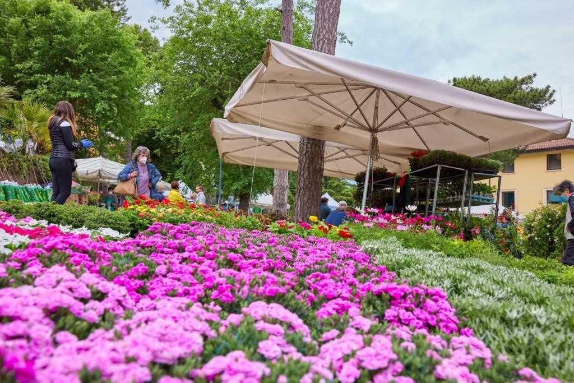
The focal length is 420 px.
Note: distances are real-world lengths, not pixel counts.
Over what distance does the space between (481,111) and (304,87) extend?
2.43 m

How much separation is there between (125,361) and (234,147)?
27.8ft

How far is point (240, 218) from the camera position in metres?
6.13

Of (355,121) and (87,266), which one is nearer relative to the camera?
(87,266)

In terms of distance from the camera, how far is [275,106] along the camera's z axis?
272 inches

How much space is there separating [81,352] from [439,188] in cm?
722

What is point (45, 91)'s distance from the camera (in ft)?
55.1

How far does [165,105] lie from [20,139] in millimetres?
10363

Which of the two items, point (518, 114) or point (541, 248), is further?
point (541, 248)

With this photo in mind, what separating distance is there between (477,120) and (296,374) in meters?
6.33

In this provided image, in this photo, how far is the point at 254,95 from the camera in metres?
6.28

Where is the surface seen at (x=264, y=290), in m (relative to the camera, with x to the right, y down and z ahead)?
(-0.11, 0.50, 2.11)

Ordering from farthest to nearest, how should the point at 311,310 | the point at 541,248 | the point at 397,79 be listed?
the point at 541,248 > the point at 397,79 > the point at 311,310

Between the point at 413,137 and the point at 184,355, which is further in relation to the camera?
the point at 413,137

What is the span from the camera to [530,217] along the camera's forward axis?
31.0 feet

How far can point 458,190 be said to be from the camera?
7492mm

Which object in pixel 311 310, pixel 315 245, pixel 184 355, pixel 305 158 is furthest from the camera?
pixel 305 158

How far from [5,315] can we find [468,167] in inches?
270

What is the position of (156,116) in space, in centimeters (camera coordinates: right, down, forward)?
(-783, -451, 2527)

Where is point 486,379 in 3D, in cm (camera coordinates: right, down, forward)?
(69, 65, 145)

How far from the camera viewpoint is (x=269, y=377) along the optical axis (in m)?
1.26

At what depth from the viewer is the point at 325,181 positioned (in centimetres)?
4688

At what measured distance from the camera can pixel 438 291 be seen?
2295 mm
